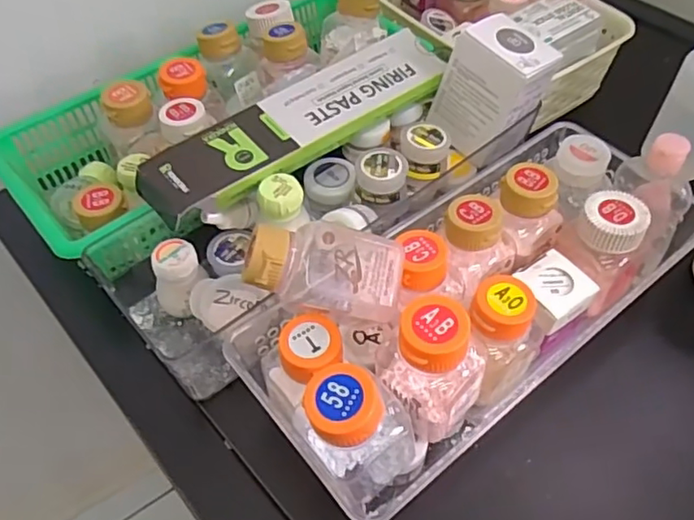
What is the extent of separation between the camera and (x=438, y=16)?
48.6cm

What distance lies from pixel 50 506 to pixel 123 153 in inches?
29.36

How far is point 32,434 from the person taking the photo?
2.902 ft

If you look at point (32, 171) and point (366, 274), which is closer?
point (366, 274)

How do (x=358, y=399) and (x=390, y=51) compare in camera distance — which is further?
(x=390, y=51)

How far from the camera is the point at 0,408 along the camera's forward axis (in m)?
0.832

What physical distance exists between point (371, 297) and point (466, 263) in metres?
0.094

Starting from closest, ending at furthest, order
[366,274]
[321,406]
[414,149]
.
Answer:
[321,406] → [366,274] → [414,149]

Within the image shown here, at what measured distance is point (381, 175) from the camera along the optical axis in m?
0.362

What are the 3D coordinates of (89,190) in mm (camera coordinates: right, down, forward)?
(-156, -42, 362)

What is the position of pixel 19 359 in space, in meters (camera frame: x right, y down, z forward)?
(-0.458, 0.139, 0.835)

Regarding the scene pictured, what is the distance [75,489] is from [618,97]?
937mm

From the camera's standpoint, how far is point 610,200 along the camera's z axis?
0.329m

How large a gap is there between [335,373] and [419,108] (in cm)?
23.0

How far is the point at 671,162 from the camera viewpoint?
31.7cm

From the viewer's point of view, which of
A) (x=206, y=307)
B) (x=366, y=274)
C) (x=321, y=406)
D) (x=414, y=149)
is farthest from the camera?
(x=414, y=149)

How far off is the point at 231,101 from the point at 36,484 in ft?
2.472

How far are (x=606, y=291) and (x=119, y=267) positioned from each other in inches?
11.50

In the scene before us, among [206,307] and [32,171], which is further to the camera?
[32,171]

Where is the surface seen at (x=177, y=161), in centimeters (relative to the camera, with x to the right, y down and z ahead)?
(-9.4, -5.5, 33.2)

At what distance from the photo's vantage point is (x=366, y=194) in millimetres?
368

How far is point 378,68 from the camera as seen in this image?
38.5 cm

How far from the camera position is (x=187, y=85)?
1.296ft
